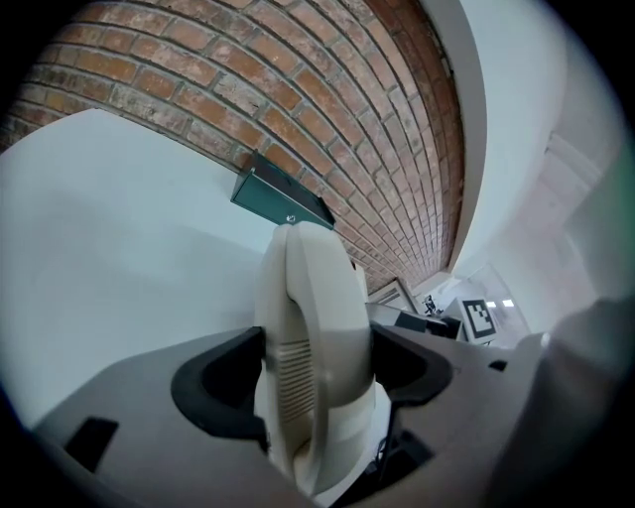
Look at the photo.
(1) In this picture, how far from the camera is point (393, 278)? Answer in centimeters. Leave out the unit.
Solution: 142.8
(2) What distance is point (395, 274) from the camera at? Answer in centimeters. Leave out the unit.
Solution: 135.7
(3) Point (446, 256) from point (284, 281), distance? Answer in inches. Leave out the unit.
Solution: 89.4
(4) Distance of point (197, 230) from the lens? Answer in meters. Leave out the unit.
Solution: 0.175
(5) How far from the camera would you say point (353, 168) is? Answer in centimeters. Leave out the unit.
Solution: 42.3
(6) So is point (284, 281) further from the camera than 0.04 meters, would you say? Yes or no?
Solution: yes
